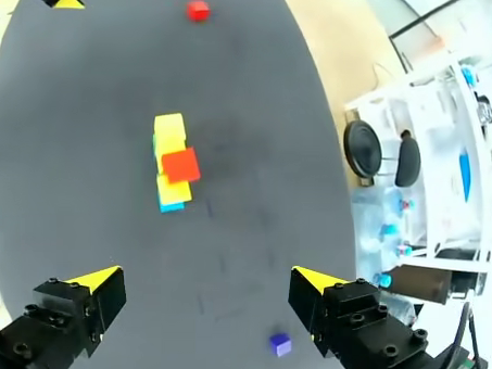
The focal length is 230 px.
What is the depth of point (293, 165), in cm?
38.0
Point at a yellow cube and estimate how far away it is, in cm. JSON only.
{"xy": [178, 192], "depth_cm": 23.8}
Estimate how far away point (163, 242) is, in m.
0.314
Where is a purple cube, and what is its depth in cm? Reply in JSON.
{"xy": [279, 341], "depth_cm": 33.4}
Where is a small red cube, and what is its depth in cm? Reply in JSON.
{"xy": [180, 167], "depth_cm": 21.0}
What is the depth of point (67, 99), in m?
0.286
